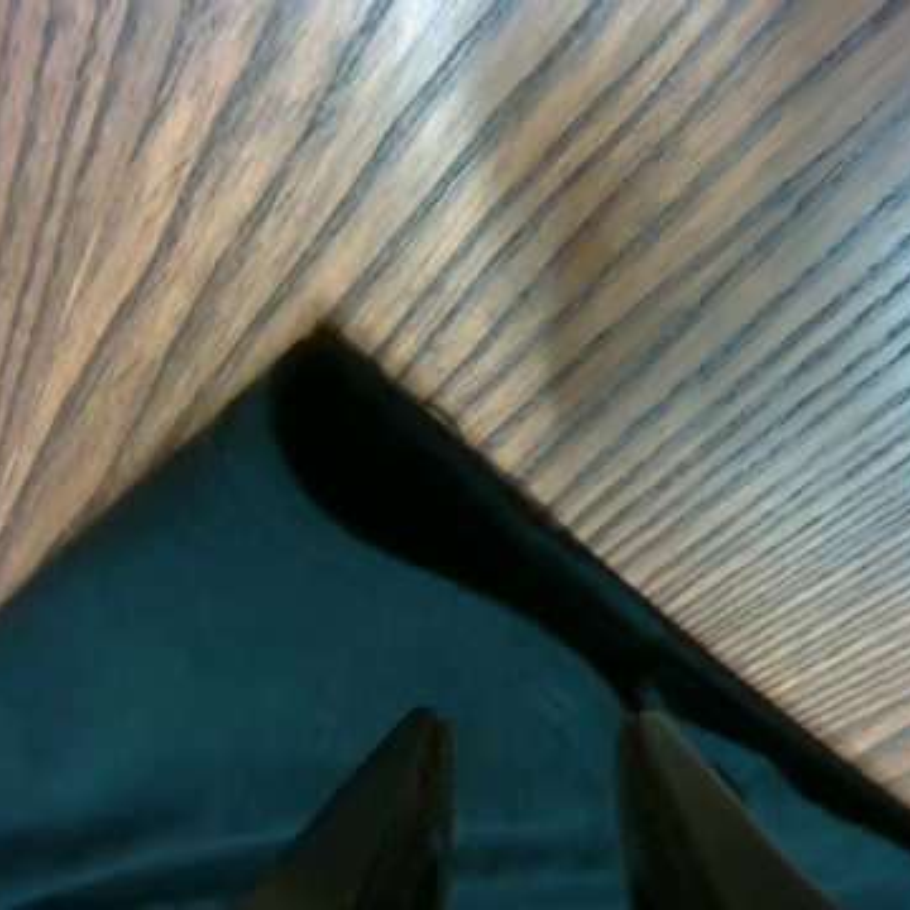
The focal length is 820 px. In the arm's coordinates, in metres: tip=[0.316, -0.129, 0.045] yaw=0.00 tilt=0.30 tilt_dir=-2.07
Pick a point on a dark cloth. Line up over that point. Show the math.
Dark cloth: pixel (322, 582)
Where the gripper would land: (578, 465)
Error right in the picture ~ -0.050 m
Error up in the picture ~ -0.038 m
Picture right, in the arm's axes = (cos(yaw), sin(yaw)) = (cos(0.00), sin(0.00)) = (1.000, 0.000)
Picture up, in the arm's axes = (-sin(yaw), cos(yaw)) = (0.000, 1.000)
Move = error right * picture right + error up * picture up = -0.050 * (1.000, 0.000) + (-0.038) * (0.000, 1.000) = (-0.050, -0.038) m
Target = tip + move = (0.316, -0.129) + (-0.050, -0.038) = (0.266, -0.167) m
Distance to move = sqrt((-0.050)**2 + (-0.038)**2) = 0.063 m
Lined up to begin with (within 0.02 m)? 0.063 >= 0.02, so no
